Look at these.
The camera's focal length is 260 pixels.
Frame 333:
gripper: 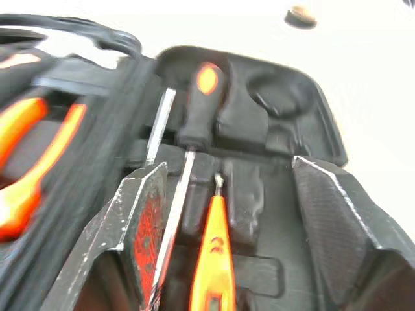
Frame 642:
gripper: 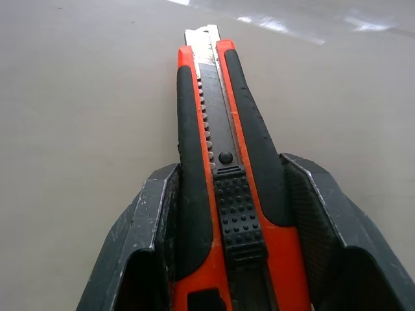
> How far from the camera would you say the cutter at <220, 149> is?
Depth: 3.7 in.
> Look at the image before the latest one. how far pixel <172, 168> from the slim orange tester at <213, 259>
About 2.2 in, straight-line.
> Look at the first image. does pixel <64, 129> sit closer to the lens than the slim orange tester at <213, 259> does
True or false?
false
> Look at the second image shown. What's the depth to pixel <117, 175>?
Estimated at 4.1 in.
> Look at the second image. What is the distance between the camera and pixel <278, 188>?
3.2 in.
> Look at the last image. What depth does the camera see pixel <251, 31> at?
Close to 6.1 in.
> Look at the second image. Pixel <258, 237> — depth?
I'd estimate 2.8 in.
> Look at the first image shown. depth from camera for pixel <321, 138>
Roughly 6.8 in from the viewpoint.
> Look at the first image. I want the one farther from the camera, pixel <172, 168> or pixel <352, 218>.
My answer is pixel <172, 168>.
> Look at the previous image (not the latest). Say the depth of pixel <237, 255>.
The depth is 5.0 in.
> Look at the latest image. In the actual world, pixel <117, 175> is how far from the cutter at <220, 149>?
1.7 in or so.
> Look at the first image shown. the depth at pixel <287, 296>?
I'd say 4.7 in.
